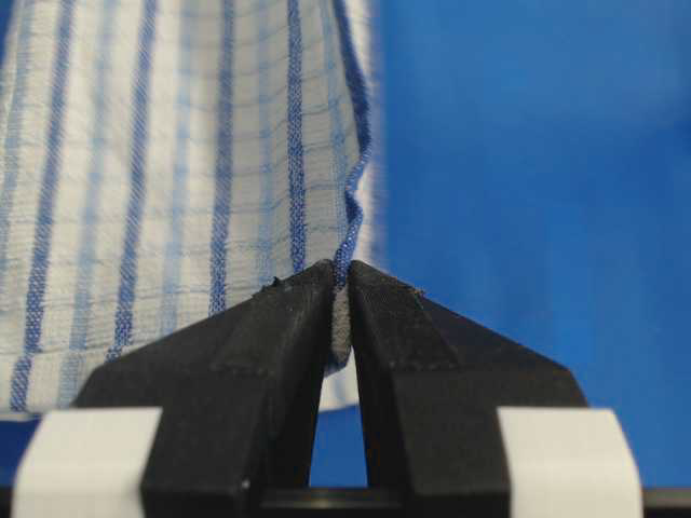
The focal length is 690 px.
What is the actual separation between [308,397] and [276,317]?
0.090 feet

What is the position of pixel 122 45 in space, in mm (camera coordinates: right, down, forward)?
(-77, -76, 250)

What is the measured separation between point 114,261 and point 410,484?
0.571 feet

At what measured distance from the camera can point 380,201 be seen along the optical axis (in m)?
0.27

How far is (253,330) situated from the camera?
106 mm

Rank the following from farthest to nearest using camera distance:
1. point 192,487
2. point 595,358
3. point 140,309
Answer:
point 595,358, point 140,309, point 192,487

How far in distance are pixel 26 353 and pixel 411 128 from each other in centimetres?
17.2

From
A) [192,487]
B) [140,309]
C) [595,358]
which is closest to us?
[192,487]

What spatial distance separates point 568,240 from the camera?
11.70 inches

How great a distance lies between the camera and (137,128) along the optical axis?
0.24 meters

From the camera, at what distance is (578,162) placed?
31.2 cm

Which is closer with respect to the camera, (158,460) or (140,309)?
(158,460)

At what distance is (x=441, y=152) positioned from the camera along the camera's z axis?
0.953ft

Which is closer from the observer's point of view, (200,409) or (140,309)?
(200,409)

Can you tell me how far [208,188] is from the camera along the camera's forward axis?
24.5 cm

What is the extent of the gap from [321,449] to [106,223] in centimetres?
10.5

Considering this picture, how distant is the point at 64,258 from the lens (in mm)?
222

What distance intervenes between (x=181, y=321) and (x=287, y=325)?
126 millimetres

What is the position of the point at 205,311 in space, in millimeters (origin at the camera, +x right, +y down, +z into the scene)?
(-42, 18, 225)

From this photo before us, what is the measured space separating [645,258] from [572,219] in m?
0.04

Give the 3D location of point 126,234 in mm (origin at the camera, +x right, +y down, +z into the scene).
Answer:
(-69, -7, 230)

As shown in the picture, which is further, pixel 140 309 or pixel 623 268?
pixel 623 268

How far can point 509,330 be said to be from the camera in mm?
274
